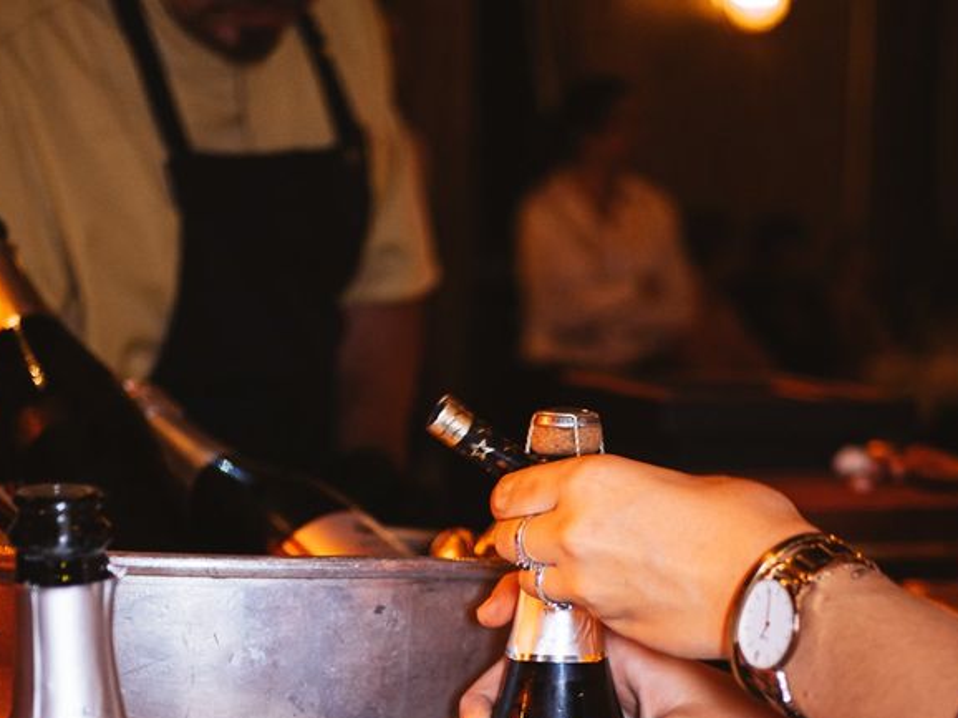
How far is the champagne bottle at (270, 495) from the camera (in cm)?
96.3
